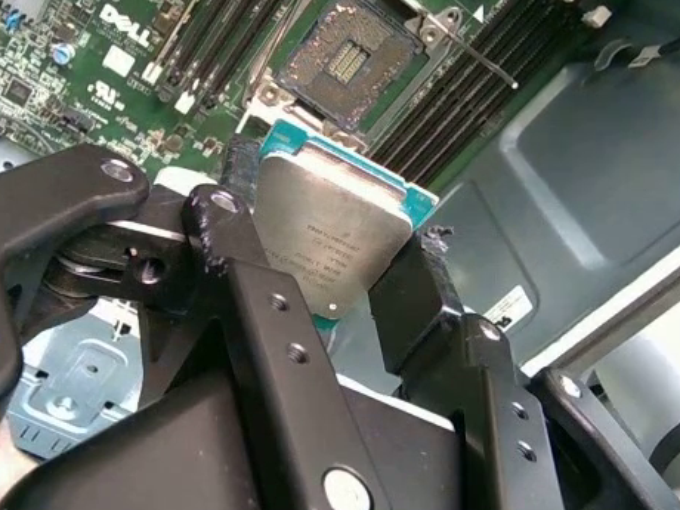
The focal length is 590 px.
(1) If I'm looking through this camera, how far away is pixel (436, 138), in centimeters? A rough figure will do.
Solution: around 32 cm
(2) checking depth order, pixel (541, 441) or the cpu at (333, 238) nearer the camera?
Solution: pixel (541, 441)
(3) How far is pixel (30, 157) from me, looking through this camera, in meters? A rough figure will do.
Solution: around 0.32 m
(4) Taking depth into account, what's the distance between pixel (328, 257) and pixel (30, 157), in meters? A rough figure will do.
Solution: around 0.25 m
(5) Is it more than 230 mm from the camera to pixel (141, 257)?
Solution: no
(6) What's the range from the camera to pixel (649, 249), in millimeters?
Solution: around 215 mm
